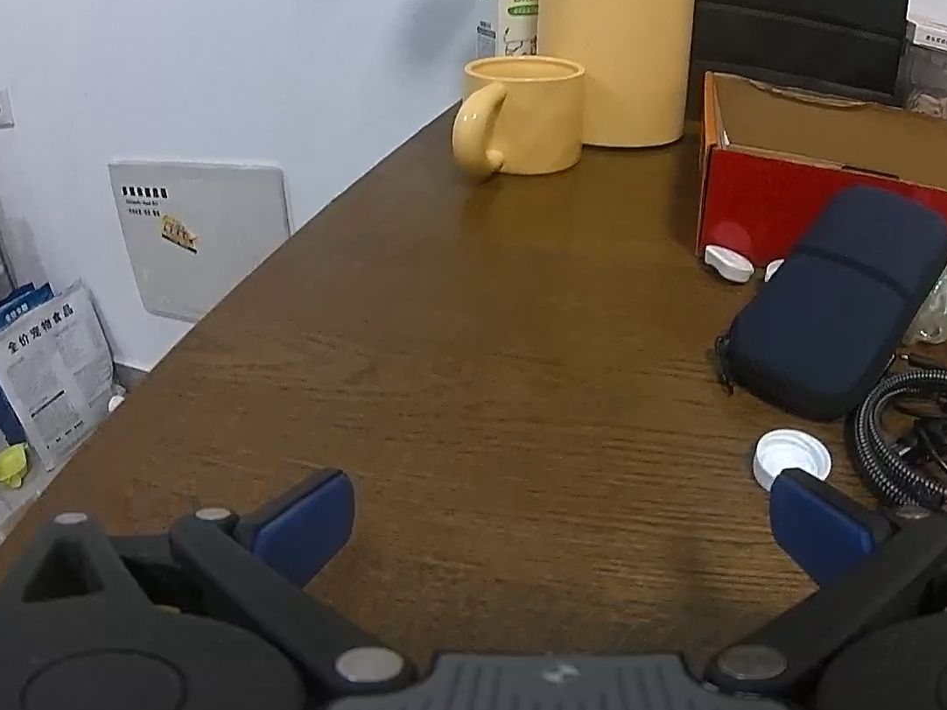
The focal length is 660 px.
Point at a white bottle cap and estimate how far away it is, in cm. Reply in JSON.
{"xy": [730, 263], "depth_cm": 35.9}
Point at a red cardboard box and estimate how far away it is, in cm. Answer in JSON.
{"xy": [749, 200], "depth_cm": 35.8}
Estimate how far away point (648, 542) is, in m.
0.21
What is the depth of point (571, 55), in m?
0.52
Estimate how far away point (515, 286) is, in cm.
35.3
